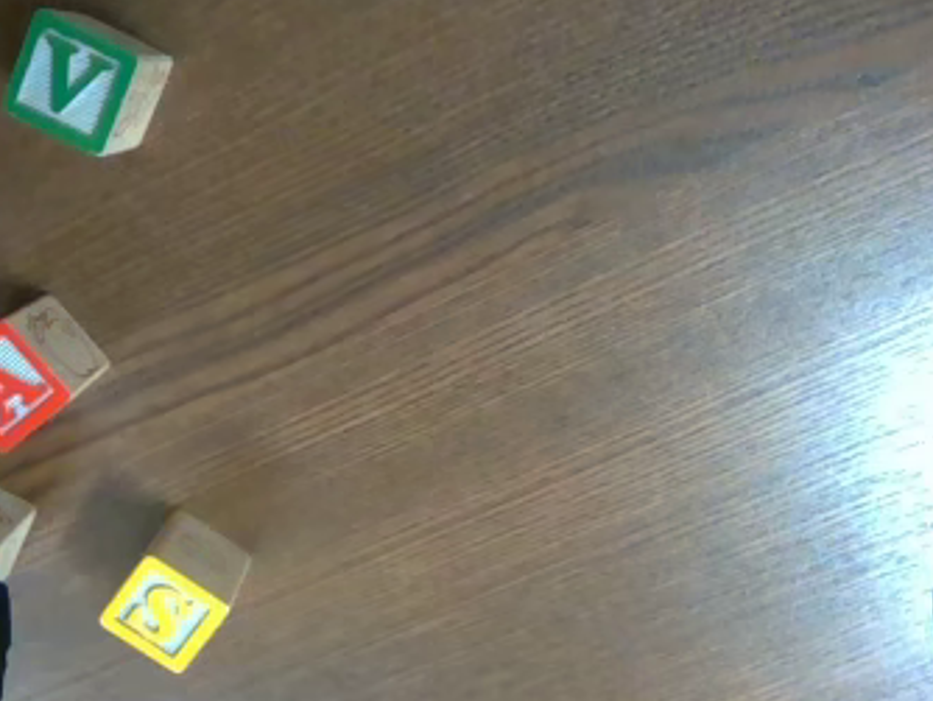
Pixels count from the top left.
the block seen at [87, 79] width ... 3.7 centimeters
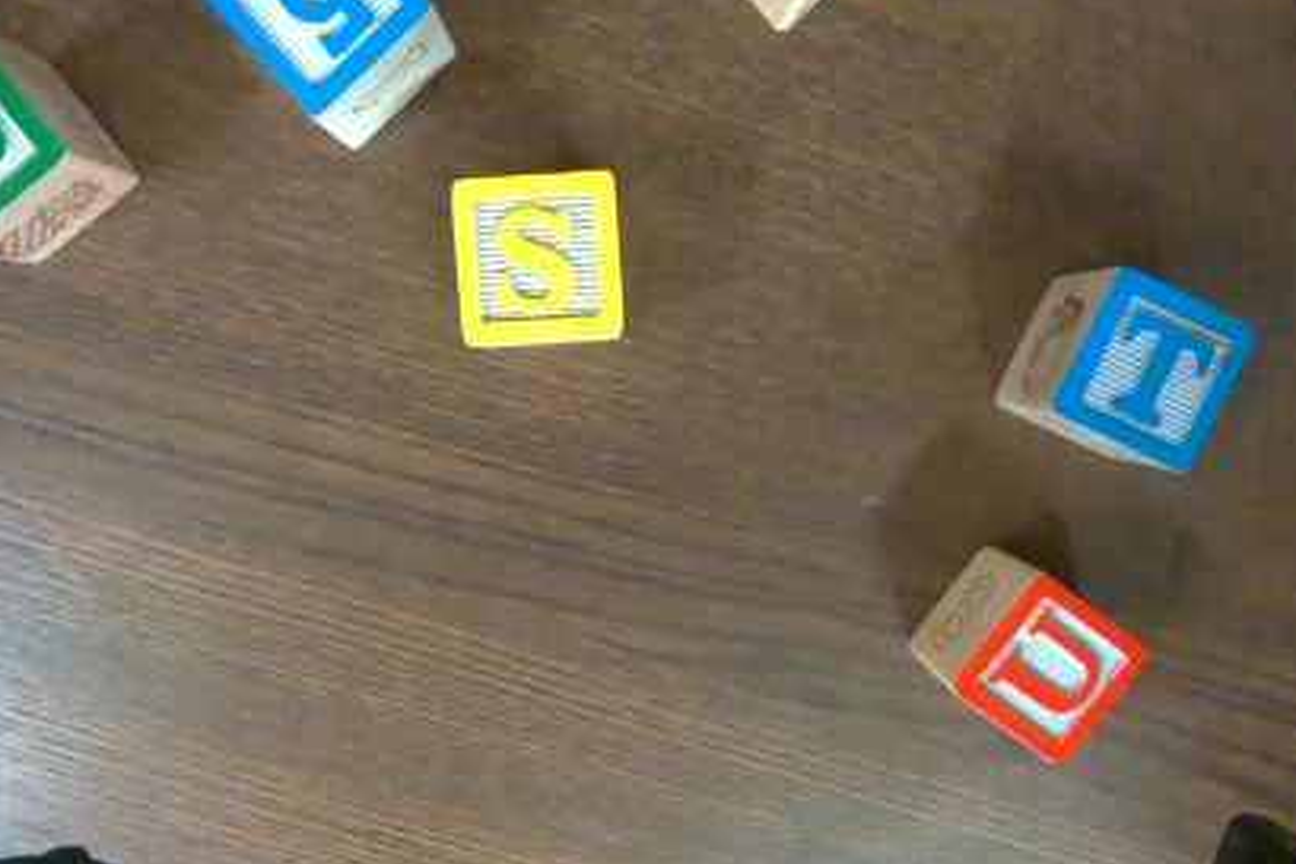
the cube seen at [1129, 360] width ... 4.0 centimeters
